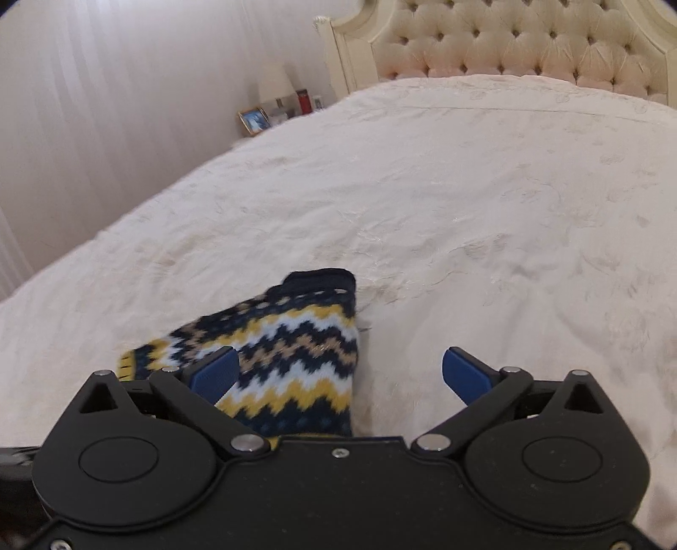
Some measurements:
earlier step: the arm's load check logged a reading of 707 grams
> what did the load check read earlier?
707 grams
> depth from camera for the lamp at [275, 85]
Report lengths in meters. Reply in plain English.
1.389 m.
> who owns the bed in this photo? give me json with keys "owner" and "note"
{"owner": null, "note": "can't tell who owns it from a photo"}
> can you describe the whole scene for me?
it's a bedroom seen from behind a black gripper with blue pads, looking across a big bed with a pale cover. a knitted item with navy, yellow and white zigzags lies on the bed near the gripper. at the far end there's a tufted headboard, with a lamp and a framed picture off to the left and a pale curtain along the side.
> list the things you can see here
there's a bed with a cream cover, a tufted headboard, a zigzag knitted item, a lamp, a framed picture, a pale curtain and a black gripper.
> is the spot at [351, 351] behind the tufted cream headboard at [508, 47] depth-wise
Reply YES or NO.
NO
